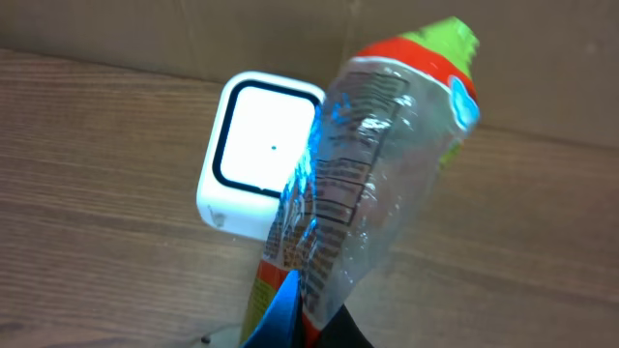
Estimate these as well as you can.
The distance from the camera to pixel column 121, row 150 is 30.8 centimetres.
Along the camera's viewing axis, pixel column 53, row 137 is 30.9 centimetres out.
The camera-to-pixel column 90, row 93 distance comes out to 33.2 centimetres.
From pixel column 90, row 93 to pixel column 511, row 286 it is 46.0 centimetres.
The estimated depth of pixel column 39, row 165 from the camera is 29.7 centimetres.
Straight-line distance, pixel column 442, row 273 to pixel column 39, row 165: 39.1 centimetres.
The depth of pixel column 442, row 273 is 28.3 centimetres.
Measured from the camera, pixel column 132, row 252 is 27.2 centimetres away.
